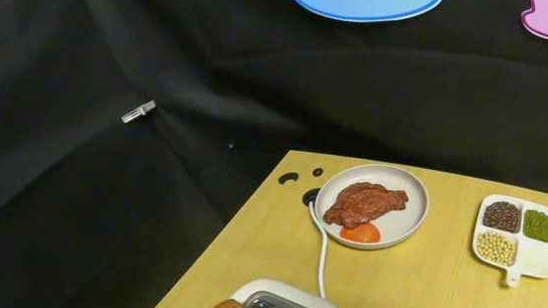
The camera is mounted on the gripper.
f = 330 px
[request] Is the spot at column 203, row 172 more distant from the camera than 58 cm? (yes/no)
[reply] yes
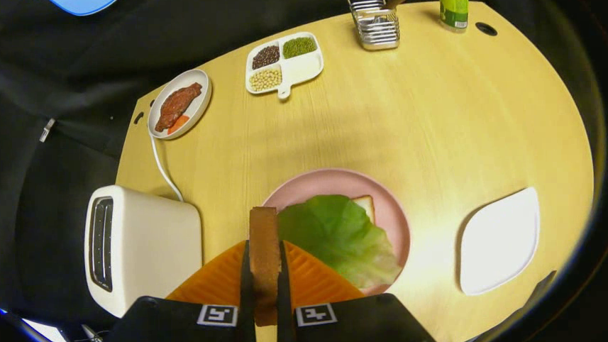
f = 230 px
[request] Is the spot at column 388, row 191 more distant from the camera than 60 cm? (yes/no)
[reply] no
